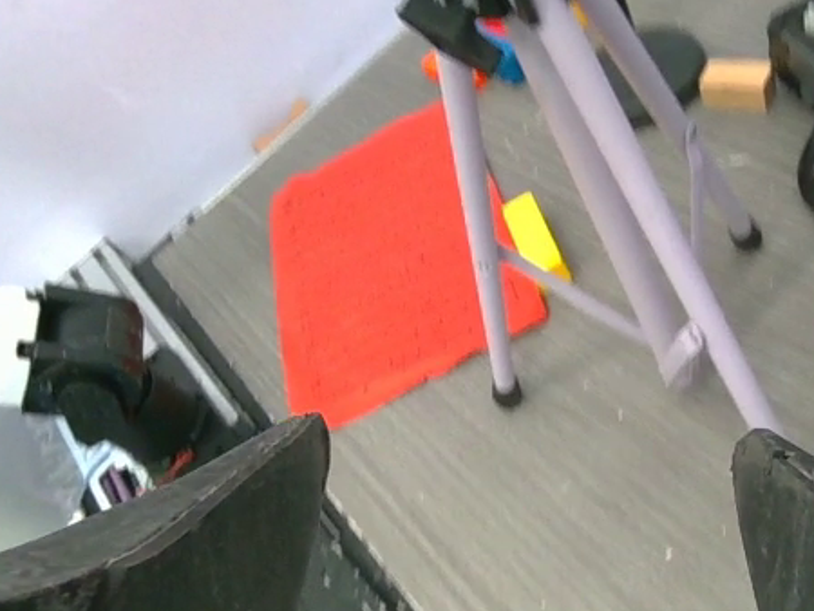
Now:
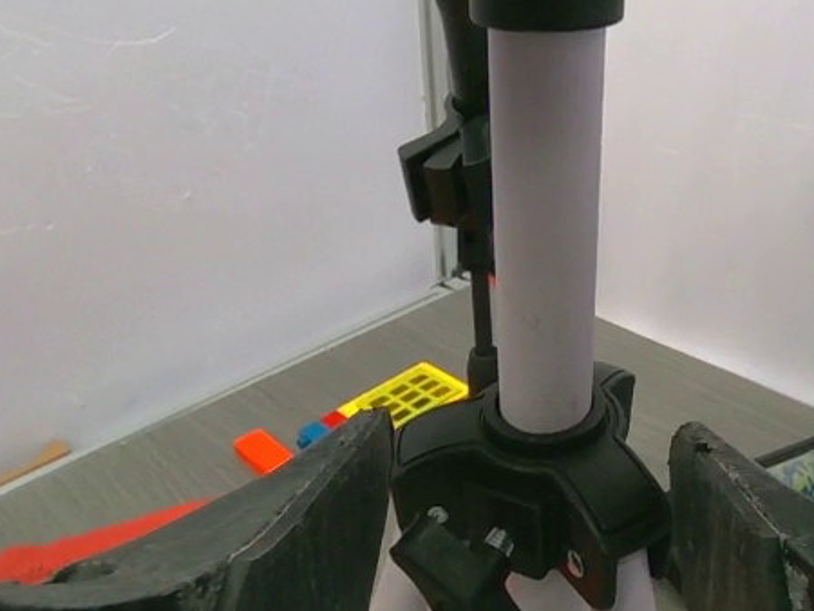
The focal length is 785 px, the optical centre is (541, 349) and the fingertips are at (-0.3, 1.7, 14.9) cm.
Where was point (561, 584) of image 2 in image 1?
[513, 18]
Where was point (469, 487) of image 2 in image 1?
out of view
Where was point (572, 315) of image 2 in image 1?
out of view
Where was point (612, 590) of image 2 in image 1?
[533, 9]
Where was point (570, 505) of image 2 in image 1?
out of view
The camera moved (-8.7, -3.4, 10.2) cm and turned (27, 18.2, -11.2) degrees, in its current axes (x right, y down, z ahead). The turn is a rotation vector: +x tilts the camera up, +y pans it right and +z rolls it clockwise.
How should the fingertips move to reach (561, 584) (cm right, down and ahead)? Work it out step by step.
Match in image 1: (513, 18)
Lens distortion: small
Without the rotation = (513, 18) rotated by (-27, -18.2, 11.2) degrees = (291, 376)
Parallax in x = 291 - 561 = -270 px
Pixels from centre = 291 - 541 = -250 px
Depth = (focal length * move right - pixels from centre * move ahead) / parallax = (785 * (-8.7) - (-250) * 10.2) / (-270) = (-6829.5 - (-2550)) / (-270) = -4279.5 / (-270) = 15.8 cm
Right of the camera = (x - centre x) * depth / focal length = (561 - 541) * 15.8 / 785 = 0.4 cm
Down from the camera = (y - centre y) * depth / focal length = (584 - 349) * 15.8 / 785 = 4.7 cm
Offset = (right, down, depth) - fingertips = (0.4, 4.7, 15.8) - (-0.3, 1.7, 14.9) = (0.7, 3.0, 0.9) cm
Between the fingers? no
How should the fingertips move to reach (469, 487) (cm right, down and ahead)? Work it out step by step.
Match in image 1: out of view, so can't triangulate
Estimated depth: about 15.7 cm
Right of the camera = (x - centre x) * depth / focal length = (469 - 541) * 15.7 / 785 = -1.4 cm
Down from the camera = (y - centre y) * depth / focal length = (487 - 349) * 15.7 / 785 = 2.8 cm
Offset = (right, down, depth) - fingertips = (-1.4, 2.8, 15.7) - (-0.3, 1.7, 14.9) = (-1.1, 1.1, 0.8) cm
Between the fingers? maybe
